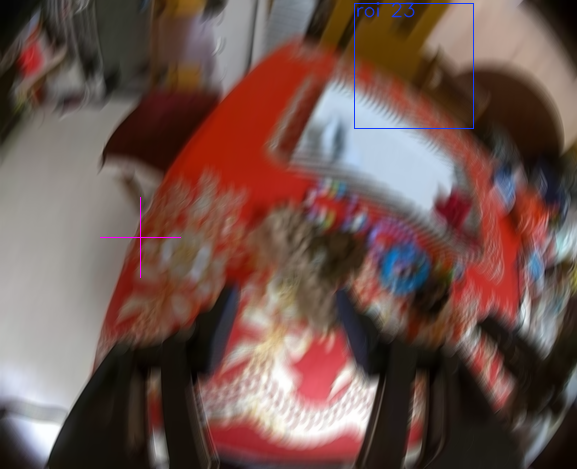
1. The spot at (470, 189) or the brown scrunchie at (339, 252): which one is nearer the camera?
the brown scrunchie at (339, 252)
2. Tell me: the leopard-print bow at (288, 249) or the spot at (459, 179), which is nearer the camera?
the leopard-print bow at (288, 249)
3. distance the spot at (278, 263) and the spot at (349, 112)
288 mm
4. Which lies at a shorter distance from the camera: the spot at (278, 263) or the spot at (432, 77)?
the spot at (278, 263)
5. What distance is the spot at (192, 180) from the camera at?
209 mm
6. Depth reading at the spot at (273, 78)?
315 mm
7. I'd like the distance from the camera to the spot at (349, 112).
323 mm
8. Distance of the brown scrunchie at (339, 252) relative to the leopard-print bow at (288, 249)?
50 mm
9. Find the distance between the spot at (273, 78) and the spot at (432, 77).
855 mm
